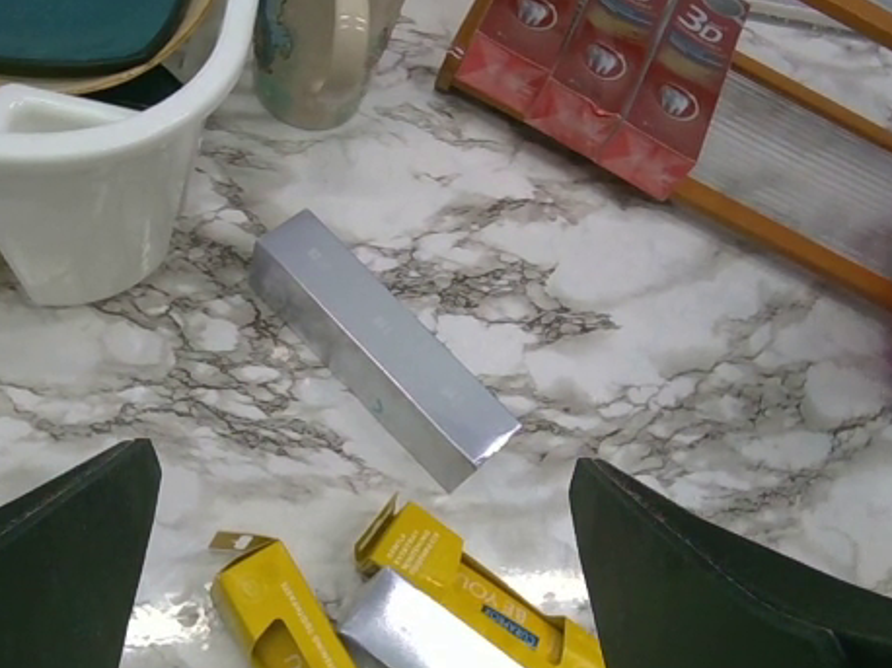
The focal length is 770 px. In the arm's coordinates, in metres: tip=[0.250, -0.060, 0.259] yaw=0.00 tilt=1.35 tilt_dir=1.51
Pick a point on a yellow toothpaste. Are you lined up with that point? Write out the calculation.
Yellow toothpaste: pixel (408, 540)
Going straight down, the gripper lands at: (254, 632)
Gap right in the image ~ 0.070 m
Gap up in the image ~ 0.046 m
Image right, in the arm's axes = (cos(yaw), sin(yaw)) = (cos(0.00), sin(0.00)) = (1.000, 0.000)
Image up, in the arm's axes = (-sin(yaw), cos(yaw)) = (0.000, 1.000)
Move = gap right * image right + gap up * image up = 0.070 * (1.000, 0.000) + 0.046 * (0.000, 1.000) = (0.070, 0.046) m
Goal = tip + move = (0.250, -0.060) + (0.070, 0.046) = (0.320, -0.014) m
Length of the move = sqrt(0.070**2 + 0.046**2) = 0.084 m
Lined up (within 0.02 m)? 0.084 >= 0.02, so no
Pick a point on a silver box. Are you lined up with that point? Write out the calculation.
Silver box: pixel (415, 388)
Going straight down, the gripper lands at: (254, 632)
Gap right in the image ~ 0.072 m
Gap up in the image ~ 0.123 m
Image right, in the arm's axes = (cos(yaw), sin(yaw)) = (cos(0.00), sin(0.00)) = (1.000, 0.000)
Image up, in the arm's axes = (-sin(yaw), cos(yaw)) = (0.000, 1.000)
Move = gap right * image right + gap up * image up = 0.072 * (1.000, 0.000) + 0.123 * (0.000, 1.000) = (0.072, 0.123) m
Goal = tip + move = (0.250, -0.060) + (0.072, 0.123) = (0.322, 0.063) m
Length of the move = sqrt(0.072**2 + 0.123**2) = 0.143 m
Lined up (within 0.02 m)? 0.143 >= 0.02, so no
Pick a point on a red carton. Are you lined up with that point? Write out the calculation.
Red carton: pixel (653, 147)
Going straight down, the gripper lands at: (254, 632)
Gap right in the image ~ 0.229 m
Gap up in the image ~ 0.306 m
Image right, in the arm's axes = (cos(yaw), sin(yaw)) = (cos(0.00), sin(0.00)) = (1.000, 0.000)
Image up, in the arm's axes = (-sin(yaw), cos(yaw)) = (0.000, 1.000)
Move = gap right * image right + gap up * image up = 0.229 * (1.000, 0.000) + 0.306 * (0.000, 1.000) = (0.229, 0.306) m
Goal = tip + move = (0.250, -0.060) + (0.229, 0.306) = (0.479, 0.246) m
Length of the move = sqrt(0.229**2 + 0.306**2) = 0.382 m
Lined up (within 0.02 m)? 0.382 >= 0.02, so no
